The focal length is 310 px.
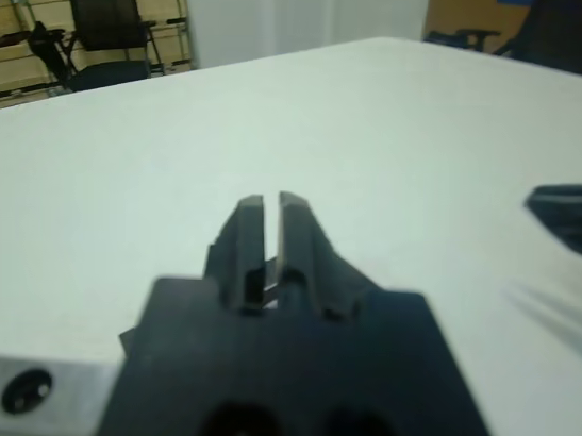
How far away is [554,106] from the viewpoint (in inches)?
16.11

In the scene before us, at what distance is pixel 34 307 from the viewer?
171mm

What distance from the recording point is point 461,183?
27.4cm

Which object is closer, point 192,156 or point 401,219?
point 401,219

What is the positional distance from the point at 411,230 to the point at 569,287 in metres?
0.09

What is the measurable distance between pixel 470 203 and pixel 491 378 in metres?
0.14

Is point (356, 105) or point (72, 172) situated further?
point (356, 105)

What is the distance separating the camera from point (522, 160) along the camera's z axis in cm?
30.3

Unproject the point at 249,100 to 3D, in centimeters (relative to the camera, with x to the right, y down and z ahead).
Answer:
(-5.9, -16.7, 44.7)

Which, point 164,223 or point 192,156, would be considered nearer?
point 164,223

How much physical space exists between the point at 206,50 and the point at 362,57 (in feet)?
6.08

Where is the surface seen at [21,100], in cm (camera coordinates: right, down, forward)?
(-164.5, -72.2, 181.1)

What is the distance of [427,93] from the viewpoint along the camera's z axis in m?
0.45

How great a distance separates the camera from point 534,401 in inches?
5.42

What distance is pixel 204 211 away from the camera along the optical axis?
0.802ft

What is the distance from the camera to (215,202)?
0.830ft

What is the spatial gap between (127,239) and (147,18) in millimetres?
2353

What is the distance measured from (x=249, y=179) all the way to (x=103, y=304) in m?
0.15

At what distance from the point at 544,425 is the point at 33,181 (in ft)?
1.30

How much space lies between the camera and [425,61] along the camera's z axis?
589 mm

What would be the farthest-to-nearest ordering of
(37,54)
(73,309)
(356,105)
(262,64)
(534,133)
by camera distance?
(37,54) → (262,64) → (356,105) → (534,133) → (73,309)

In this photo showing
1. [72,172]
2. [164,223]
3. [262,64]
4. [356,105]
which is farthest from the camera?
[262,64]

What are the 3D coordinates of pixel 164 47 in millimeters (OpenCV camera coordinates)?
(-865, -1167, 2118)
